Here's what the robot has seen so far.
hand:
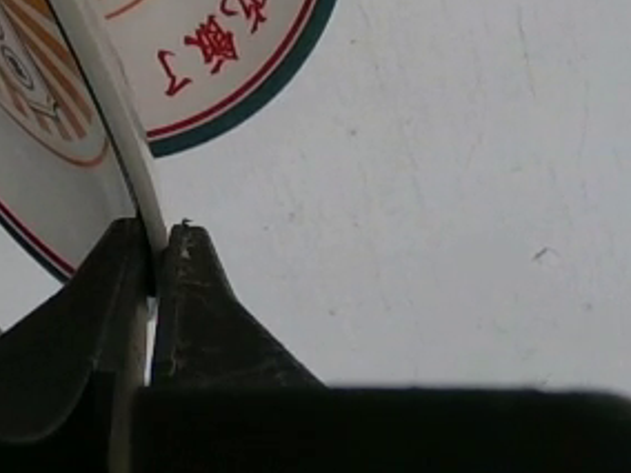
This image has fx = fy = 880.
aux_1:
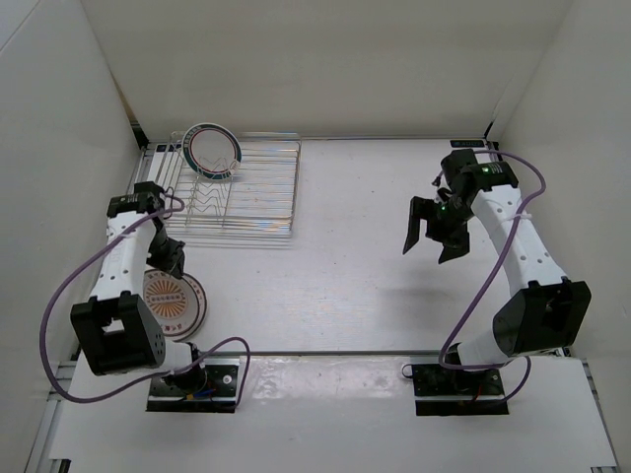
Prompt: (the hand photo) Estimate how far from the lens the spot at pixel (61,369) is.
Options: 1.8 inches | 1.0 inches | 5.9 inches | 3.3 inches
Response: 3.3 inches

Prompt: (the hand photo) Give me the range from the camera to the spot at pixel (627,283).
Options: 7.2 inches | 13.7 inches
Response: 13.7 inches

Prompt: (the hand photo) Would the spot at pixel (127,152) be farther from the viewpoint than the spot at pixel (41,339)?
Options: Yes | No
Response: Yes

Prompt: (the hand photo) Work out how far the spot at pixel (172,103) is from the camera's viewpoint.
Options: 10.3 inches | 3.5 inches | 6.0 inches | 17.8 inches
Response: 10.3 inches

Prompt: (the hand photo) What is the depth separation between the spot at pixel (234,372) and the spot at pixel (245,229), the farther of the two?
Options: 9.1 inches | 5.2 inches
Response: 9.1 inches

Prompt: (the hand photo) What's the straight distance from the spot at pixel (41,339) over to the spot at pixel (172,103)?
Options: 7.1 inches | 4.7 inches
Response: 7.1 inches

